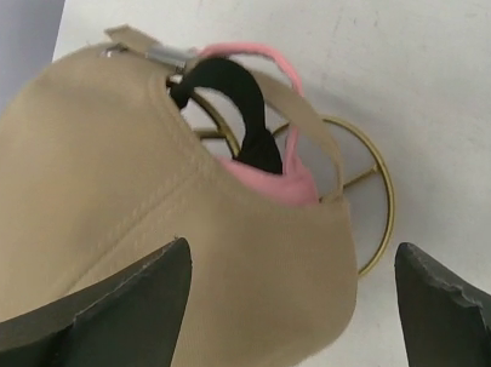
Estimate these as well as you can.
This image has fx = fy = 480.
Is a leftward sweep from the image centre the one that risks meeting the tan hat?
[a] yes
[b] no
a
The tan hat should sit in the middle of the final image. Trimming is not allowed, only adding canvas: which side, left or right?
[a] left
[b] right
a
